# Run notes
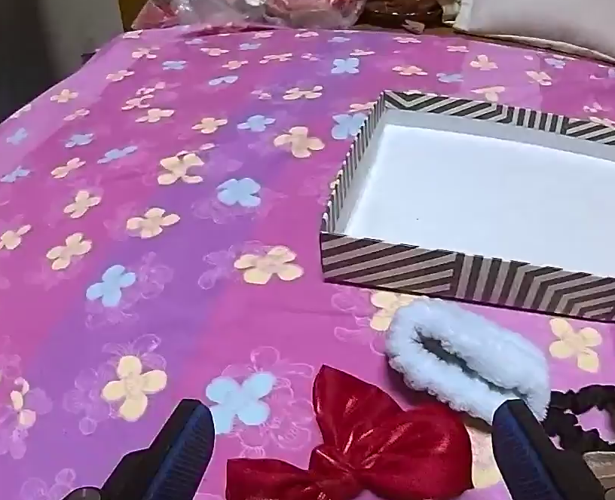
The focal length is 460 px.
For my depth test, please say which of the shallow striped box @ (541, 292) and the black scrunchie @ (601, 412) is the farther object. the shallow striped box
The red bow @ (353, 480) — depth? about 175 mm
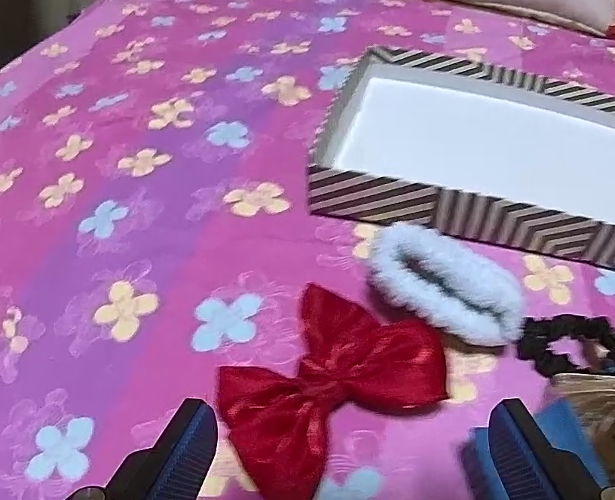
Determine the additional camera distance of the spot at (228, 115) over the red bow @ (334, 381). about 205 mm
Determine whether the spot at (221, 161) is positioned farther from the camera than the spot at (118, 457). yes
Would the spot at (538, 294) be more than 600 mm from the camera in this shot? no
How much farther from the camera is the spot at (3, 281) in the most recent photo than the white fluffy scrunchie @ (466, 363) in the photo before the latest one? 77 mm
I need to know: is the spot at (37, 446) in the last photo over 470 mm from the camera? no
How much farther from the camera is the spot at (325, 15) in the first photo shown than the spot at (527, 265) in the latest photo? 567 mm
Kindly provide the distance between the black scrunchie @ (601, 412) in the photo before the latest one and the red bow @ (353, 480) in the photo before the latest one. about 137 mm
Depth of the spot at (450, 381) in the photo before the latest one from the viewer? about 190 mm
